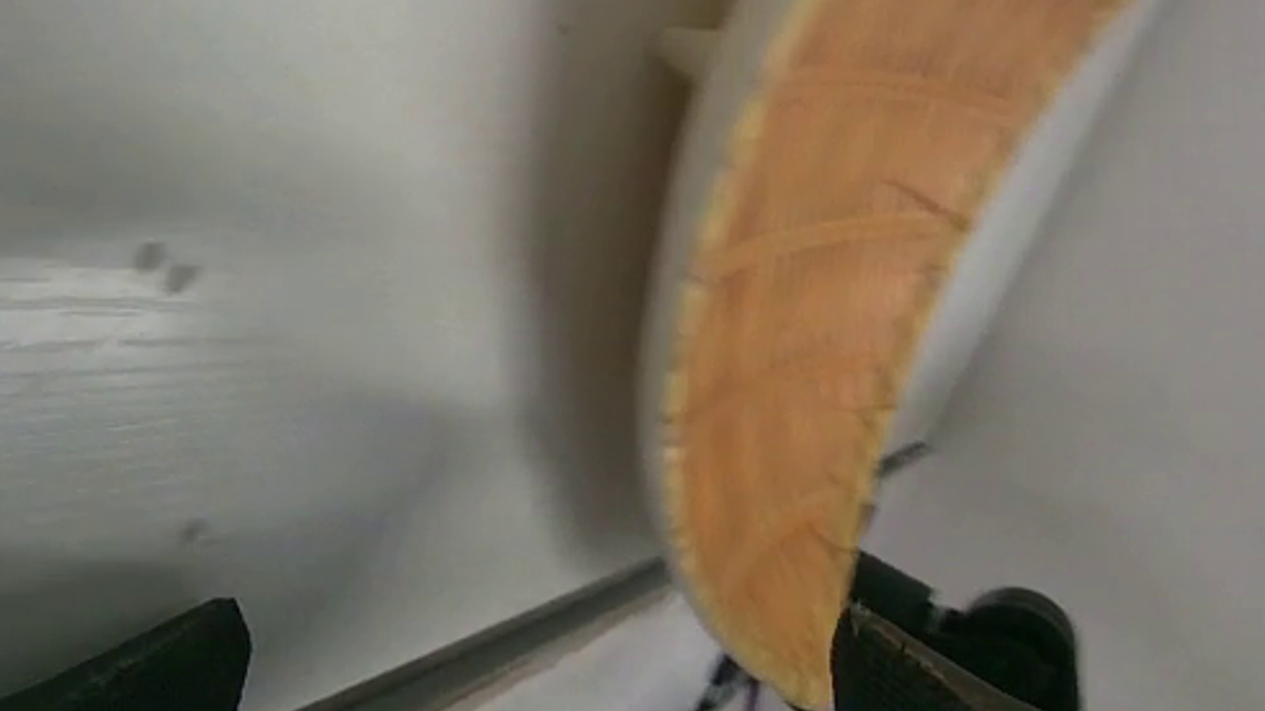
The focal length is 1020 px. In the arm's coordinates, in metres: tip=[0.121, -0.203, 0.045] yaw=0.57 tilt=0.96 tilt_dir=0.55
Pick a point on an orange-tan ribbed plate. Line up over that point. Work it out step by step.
Orange-tan ribbed plate: pixel (913, 19)
Where the gripper would land: (352, 506)
Error right in the picture ≈ 0.166 m
Error up in the picture ≈ 0.018 m
Picture right, in the arm's axes = (cos(yaw), sin(yaw)) = (cos(0.57), sin(0.57)) = (0.842, 0.540)
Picture up, in the arm's axes = (-sin(yaw), cos(yaw)) = (-0.540, 0.842)
Move = error right × picture right + error up × picture up = 0.166 × (0.842, 0.540) + 0.018 × (-0.540, 0.842) = (0.130, 0.105) m
Goal = tip + move = (0.121, -0.203) + (0.130, 0.105) = (0.251, -0.098) m
Distance to move = √(0.130² + 0.105²) = 0.167 m
Already lined up (within 0.02 m)? 0.167 ≥ 0.02, so no
